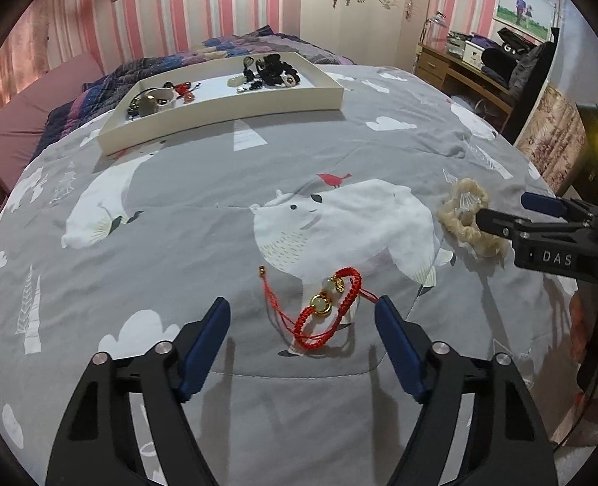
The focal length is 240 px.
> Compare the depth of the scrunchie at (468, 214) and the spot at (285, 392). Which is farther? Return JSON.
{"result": "scrunchie at (468, 214)"}
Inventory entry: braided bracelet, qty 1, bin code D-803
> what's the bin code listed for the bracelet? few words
Bin code D-803
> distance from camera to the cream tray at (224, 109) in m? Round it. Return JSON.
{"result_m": 0.24}
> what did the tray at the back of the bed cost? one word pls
Unknown
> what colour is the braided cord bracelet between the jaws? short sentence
The braided bracelet is red.
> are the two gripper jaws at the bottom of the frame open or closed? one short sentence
The gripper jaws are open.
